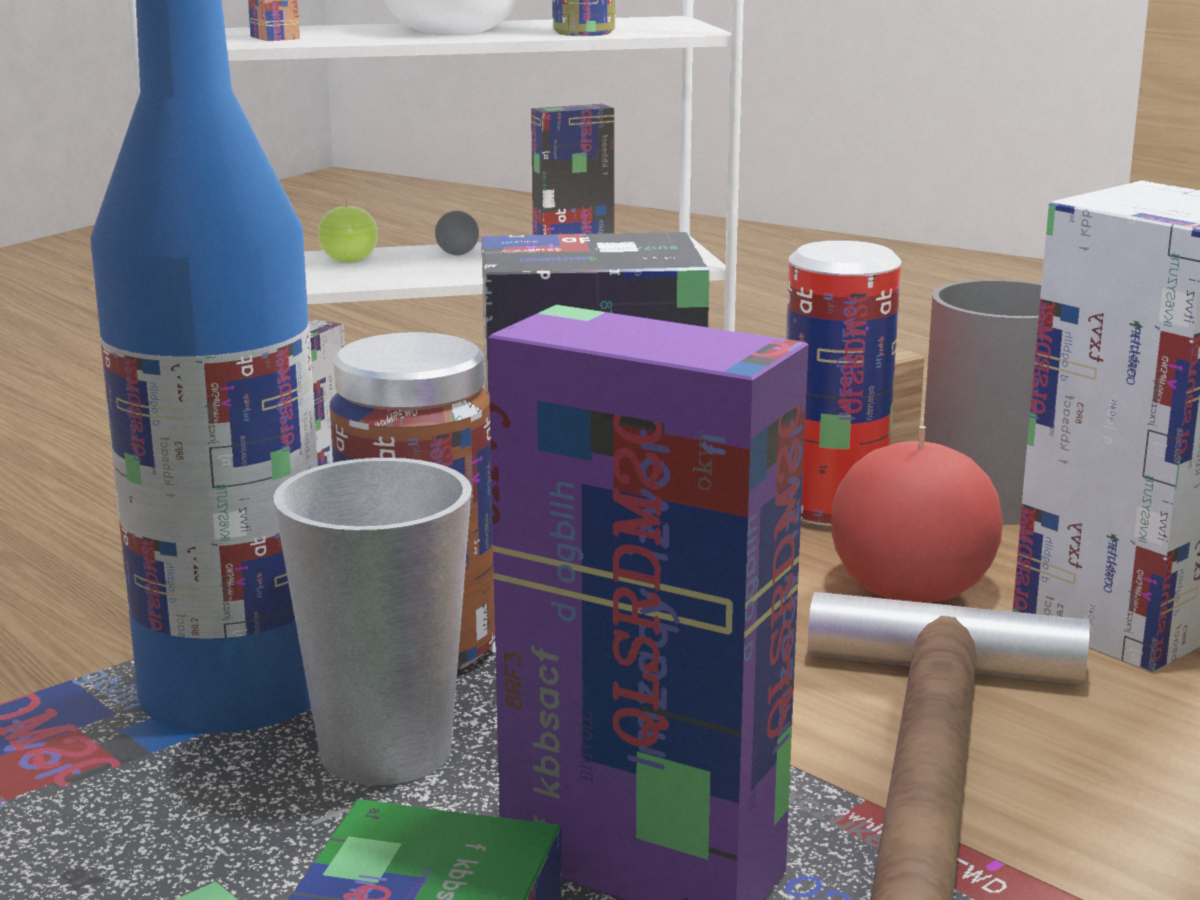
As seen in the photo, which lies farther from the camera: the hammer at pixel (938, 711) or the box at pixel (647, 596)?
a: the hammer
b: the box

a

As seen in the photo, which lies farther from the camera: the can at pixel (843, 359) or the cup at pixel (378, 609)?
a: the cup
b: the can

b

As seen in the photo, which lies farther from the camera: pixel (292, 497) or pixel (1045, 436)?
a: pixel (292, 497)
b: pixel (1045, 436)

b

